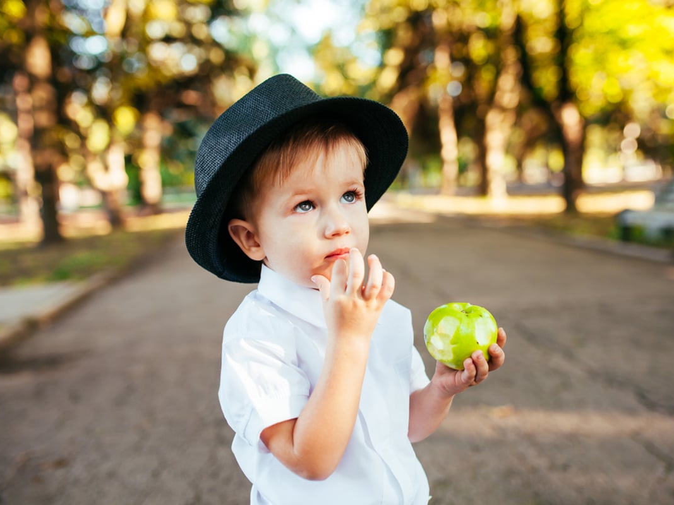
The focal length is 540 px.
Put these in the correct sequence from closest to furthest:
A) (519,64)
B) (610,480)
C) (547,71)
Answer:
(610,480), (519,64), (547,71)

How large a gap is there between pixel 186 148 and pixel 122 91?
17879 mm

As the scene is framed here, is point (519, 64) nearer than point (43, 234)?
No

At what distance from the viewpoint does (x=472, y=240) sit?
11.4 metres

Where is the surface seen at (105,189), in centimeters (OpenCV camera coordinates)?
(-798, -217, 1890)

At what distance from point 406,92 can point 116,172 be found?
41.8 ft

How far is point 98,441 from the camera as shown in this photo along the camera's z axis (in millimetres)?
3394

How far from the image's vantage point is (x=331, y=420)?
1.10 m

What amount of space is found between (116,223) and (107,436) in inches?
652

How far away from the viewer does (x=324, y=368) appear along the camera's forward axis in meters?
1.12

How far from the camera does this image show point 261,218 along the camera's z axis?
130 cm

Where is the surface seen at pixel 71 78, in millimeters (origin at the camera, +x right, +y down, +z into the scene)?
(-8861, -5806, 18337)

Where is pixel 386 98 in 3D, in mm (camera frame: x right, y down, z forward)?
(2279, -7090, 24895)

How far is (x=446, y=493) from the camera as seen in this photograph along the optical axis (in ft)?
8.51

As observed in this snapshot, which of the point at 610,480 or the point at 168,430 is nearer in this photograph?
the point at 610,480

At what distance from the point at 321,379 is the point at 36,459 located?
2881 mm

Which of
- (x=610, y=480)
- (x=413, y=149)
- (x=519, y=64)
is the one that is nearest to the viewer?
(x=610, y=480)

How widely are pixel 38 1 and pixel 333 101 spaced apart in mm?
14386

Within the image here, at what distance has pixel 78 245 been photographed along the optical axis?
13.6 m

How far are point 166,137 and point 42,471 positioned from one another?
3297 cm

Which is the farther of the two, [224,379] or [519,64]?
[519,64]

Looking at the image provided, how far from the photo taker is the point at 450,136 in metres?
23.2

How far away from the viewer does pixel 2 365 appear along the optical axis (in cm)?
503
